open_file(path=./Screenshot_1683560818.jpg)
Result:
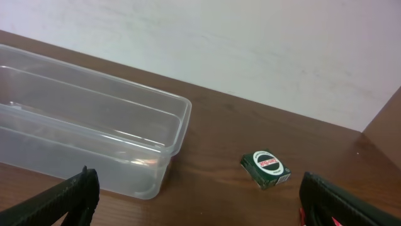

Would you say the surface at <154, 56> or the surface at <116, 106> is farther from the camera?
The surface at <154, 56>.

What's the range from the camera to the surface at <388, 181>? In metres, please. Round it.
About 0.46 meters.

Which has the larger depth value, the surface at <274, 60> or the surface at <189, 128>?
The surface at <274, 60>.

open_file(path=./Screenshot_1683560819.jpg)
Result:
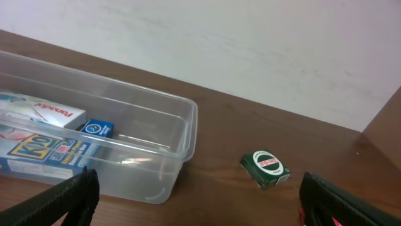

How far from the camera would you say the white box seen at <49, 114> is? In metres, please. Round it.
About 0.25 meters.

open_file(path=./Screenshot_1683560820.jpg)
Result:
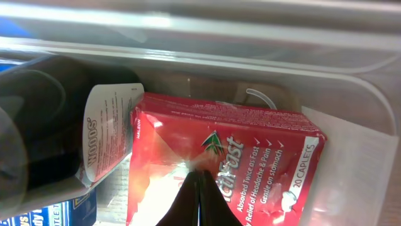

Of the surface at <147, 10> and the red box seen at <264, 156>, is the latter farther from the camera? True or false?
False.

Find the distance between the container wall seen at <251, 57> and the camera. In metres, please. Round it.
About 0.12 meters.

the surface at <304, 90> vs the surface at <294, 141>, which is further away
The surface at <304, 90>.

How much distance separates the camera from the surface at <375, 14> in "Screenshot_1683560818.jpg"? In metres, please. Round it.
About 0.50 meters.

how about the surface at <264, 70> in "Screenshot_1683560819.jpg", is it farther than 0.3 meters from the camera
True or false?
True.

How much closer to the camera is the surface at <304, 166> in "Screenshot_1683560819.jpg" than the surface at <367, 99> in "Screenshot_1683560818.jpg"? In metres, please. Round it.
0.19 meters.

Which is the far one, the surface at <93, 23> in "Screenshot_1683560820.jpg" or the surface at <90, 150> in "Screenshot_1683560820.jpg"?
The surface at <93, 23> in "Screenshot_1683560820.jpg".

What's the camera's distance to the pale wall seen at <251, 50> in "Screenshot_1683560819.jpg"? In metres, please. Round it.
About 0.55 meters.

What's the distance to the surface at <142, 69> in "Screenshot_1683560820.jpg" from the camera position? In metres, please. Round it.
About 0.12 meters.

